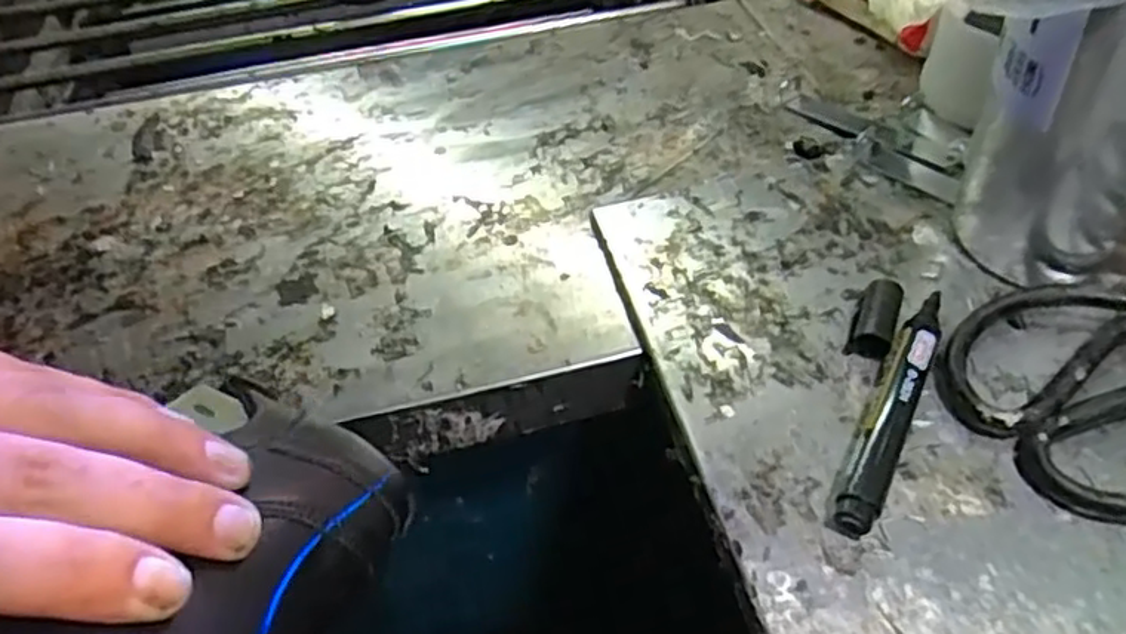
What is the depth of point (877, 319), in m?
0.366
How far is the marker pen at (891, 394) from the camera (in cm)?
34.7
